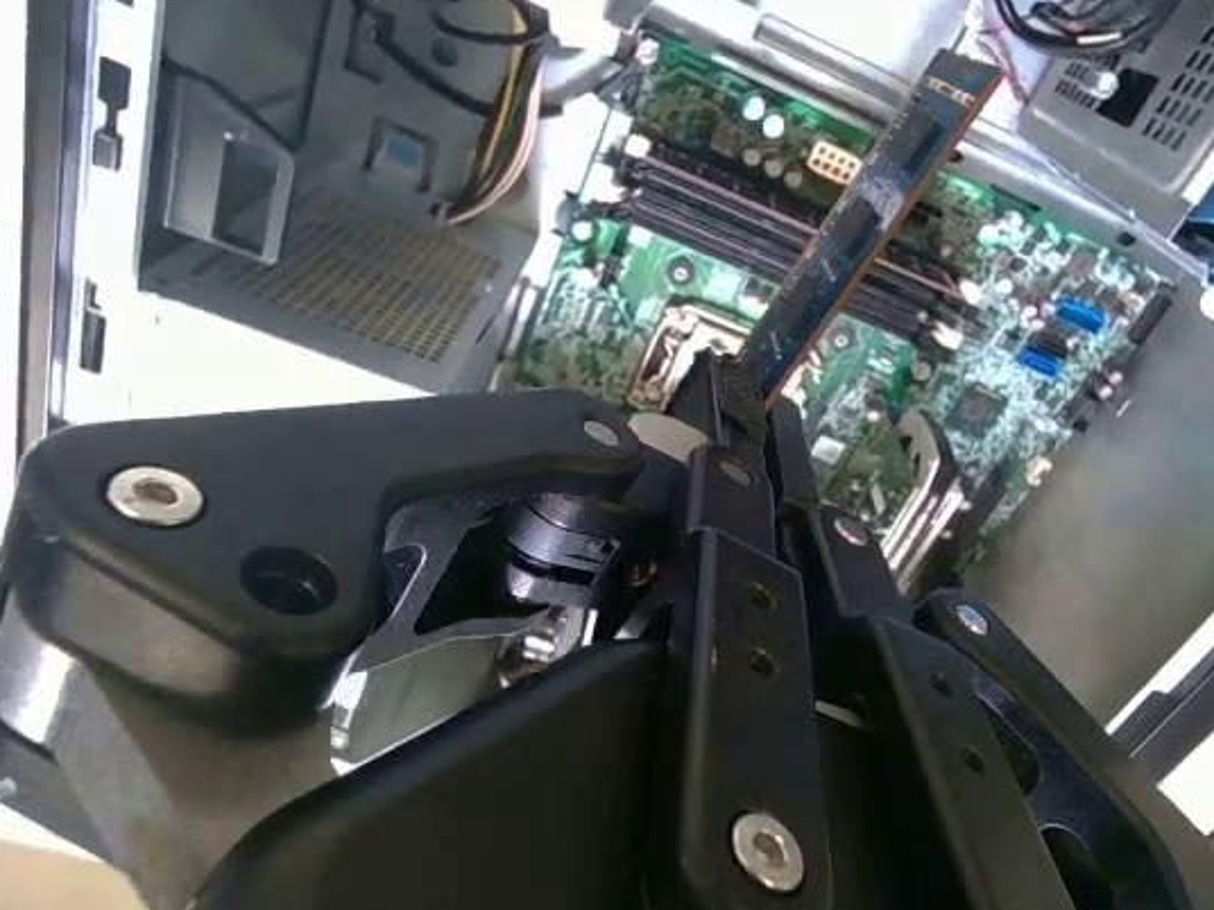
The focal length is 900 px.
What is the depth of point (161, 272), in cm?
23.7
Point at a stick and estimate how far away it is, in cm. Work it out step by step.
Position in the image: (870, 218)
Edge pixels: (756, 378), (972, 62)
Size in pixels = sqrt((972 - 756)**2 + (378 - 62)**2) = 383 px
True size ~ 6.1 cm
Depth = focal length * true size / size in pixels = 900 * 6.1 / 383 = 14.3 cm
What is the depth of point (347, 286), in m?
0.275
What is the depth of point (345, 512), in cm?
7.7
